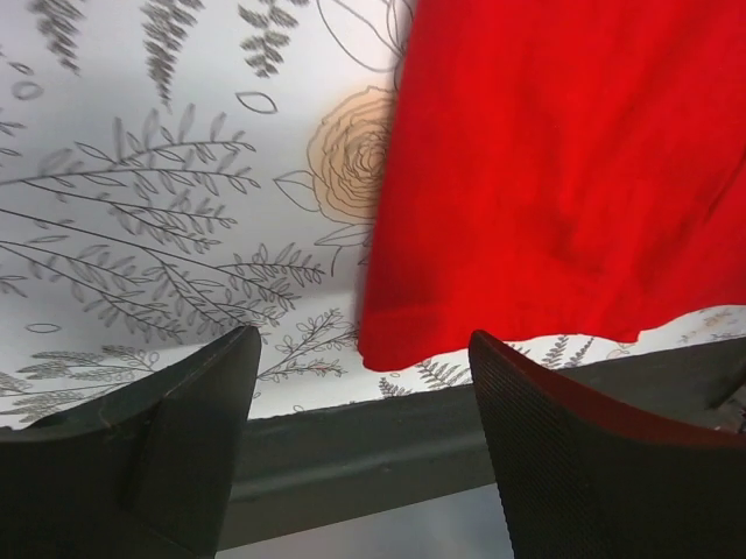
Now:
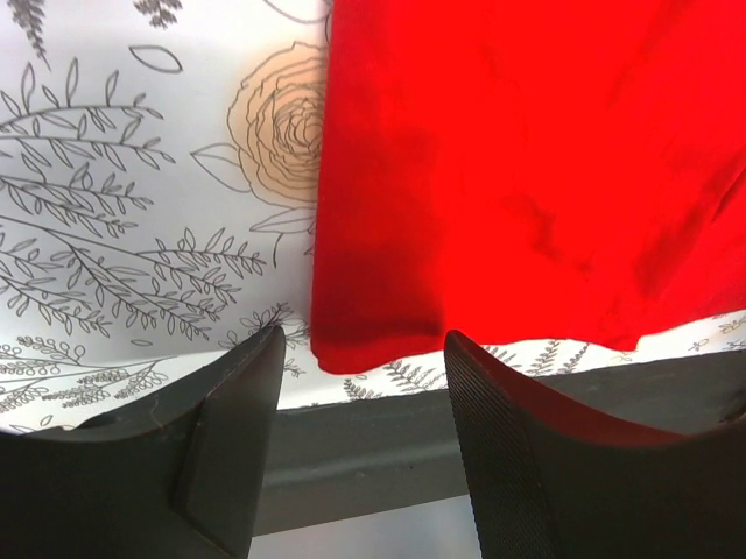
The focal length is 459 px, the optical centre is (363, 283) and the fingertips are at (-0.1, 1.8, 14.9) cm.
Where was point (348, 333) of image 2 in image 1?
[390, 334]
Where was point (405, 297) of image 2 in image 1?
[440, 300]
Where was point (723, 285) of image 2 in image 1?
[708, 283]
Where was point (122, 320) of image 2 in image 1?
[195, 328]
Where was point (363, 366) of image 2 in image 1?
[401, 364]
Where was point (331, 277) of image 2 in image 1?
[380, 284]
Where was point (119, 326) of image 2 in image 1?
[191, 333]
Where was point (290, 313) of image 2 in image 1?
[340, 318]
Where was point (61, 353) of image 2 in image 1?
[137, 360]
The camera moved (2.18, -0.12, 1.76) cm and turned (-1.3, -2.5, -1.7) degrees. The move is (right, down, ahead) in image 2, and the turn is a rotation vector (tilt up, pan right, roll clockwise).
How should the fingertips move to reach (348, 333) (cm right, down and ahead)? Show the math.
Match in image 1: (390, 334)
Lens distortion: small
Corrected for the turn = (390, 334) rotated by (1.3, 2.5, 1.7) degrees = (409, 325)
Disparity in x = 409 - 348 = 61 px
Pixels from centre = 409 - 363 = 46 px
Depth = (focal length × move right - pixels from centre × move ahead) / disparity = (459 × 2.18 - 46 × 1.76) / 61 = (1000.62 - 80.96) / 61 = 919.66 / 61 = 15.1 cm
Right of the camera = (x - centre x) × depth / focal length = (348 - 363) × 15.1 / 459 = -0.5 cm
Down from the camera = (y - centre y) × depth / focal length = (333 - 283) × 15.1 / 459 = 1.6 cm
Offset = (right, down, depth) - fingertips = (-0.5, 1.6, 15.1) - (-0.1, 1.8, 14.9) = (-0.4, -0.2, 0.2) cm
Between the fingers? yes
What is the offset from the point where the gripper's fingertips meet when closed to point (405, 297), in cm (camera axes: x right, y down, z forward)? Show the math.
Match in image 1: (440, 300)
Lens distortion: small
Corrected for the turn = (440, 300) rotated by (1.3, 2.5, 1.7) degrees = (460, 292)
Disparity in x = 460 - 405 = 55 px
Pixels from centre = 460 - 363 = 97 px
Depth = (focal length × move right - pixels from centre × move ahead) / disparity = (459 × 2.18 - 97 × 1.76) / 55 = (1000.62 - 170.72) / 55 = 829.9 / 55 = 15.1 cm
Right of the camera = (x - centre x) × depth / focal length = (405 - 363) × 15.1 / 459 = 1.4 cm
Down from the camera = (y - centre y) × depth / focal length = (297 - 283) × 15.1 / 459 = 0.5 cm
Offset = (right, down, depth) - fingertips = (1.4, 0.5, 15.1) - (-0.1, 1.8, 14.9) = (1.5, -1.3, 0.2) cm
Between the fingers? maybe
